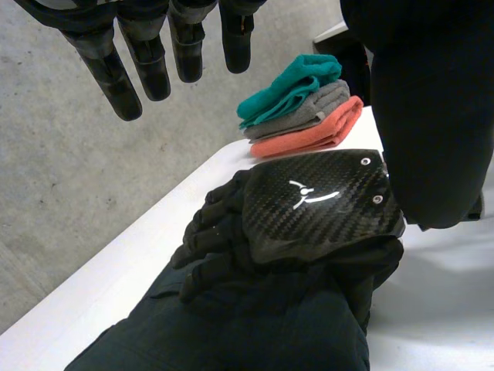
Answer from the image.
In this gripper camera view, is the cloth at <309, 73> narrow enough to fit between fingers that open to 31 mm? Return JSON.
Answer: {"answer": false}
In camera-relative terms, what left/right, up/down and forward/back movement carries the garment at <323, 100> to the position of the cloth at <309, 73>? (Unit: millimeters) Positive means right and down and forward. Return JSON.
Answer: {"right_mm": -32, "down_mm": -40, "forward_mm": -35}
